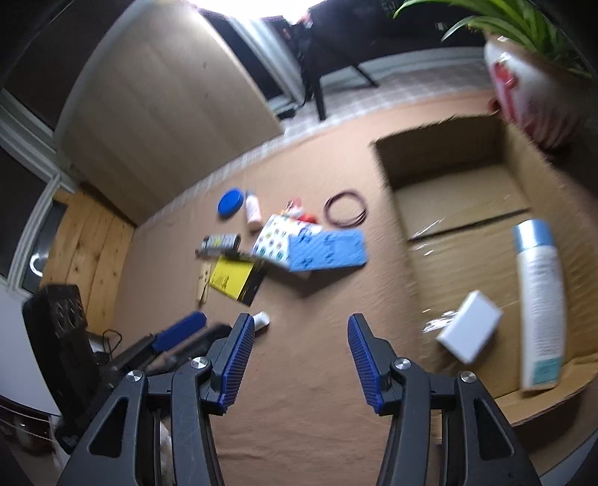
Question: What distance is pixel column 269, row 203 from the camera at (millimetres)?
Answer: 327 mm.

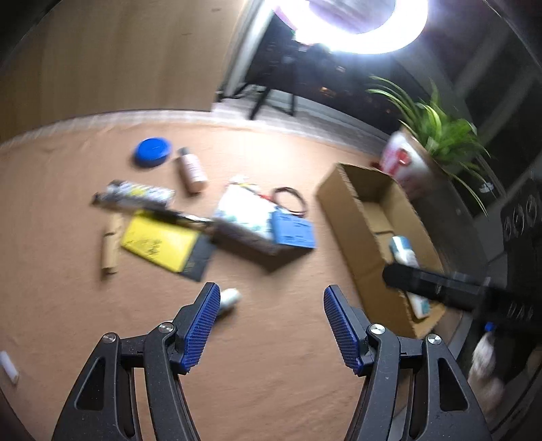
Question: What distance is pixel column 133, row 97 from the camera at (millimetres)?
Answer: 253 mm.

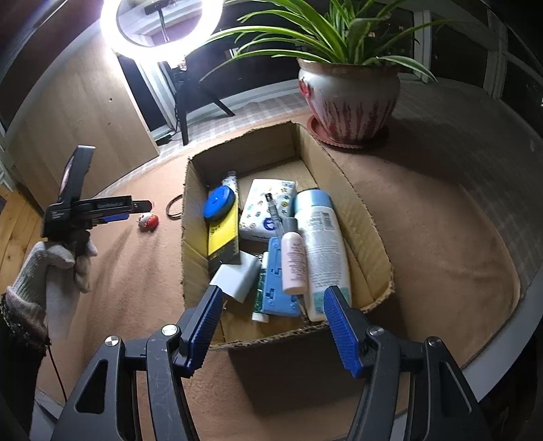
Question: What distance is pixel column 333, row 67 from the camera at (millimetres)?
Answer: 189 mm.

